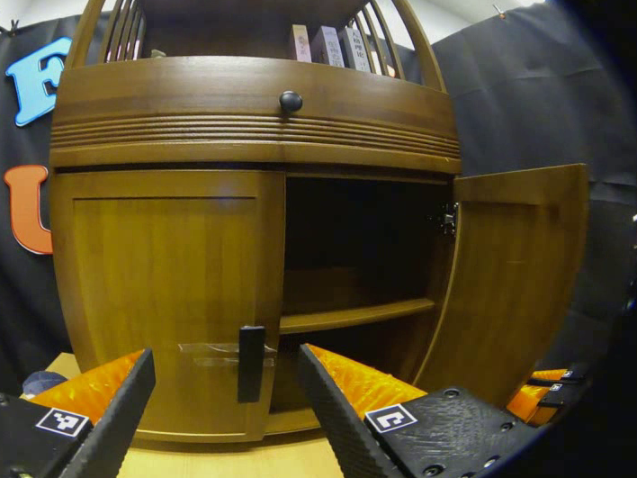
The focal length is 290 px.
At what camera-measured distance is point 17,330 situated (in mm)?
482

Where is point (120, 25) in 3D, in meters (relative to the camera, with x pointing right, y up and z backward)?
(-0.330, 0.469, -0.298)

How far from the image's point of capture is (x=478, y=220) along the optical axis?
36.4cm

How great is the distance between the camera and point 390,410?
81 mm

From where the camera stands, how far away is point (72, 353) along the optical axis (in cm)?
58.7

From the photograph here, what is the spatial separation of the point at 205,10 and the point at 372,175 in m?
0.630

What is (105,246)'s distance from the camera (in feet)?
0.786

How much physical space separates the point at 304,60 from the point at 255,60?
1.030 feet

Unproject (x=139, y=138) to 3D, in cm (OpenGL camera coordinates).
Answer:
(-17.4, 11.7, -23.1)

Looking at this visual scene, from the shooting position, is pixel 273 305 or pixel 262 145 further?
pixel 273 305

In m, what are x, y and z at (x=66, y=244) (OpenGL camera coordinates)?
(-0.263, -0.011, -0.218)

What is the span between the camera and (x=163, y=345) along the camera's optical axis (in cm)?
29.4

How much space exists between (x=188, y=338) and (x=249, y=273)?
0.403 feet

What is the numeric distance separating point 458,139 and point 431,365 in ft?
1.348

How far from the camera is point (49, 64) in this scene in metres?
0.399

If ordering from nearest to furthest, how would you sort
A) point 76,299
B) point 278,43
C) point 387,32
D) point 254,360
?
point 76,299
point 254,360
point 387,32
point 278,43

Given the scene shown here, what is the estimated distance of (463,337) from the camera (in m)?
0.379

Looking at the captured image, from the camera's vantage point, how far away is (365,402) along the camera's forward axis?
94 millimetres

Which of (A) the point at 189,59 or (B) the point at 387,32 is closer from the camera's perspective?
(A) the point at 189,59

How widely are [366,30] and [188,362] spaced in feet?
2.882

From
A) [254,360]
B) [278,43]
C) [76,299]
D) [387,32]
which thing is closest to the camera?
[76,299]

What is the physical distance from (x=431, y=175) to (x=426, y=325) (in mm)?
275

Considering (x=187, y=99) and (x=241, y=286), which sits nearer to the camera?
(x=187, y=99)
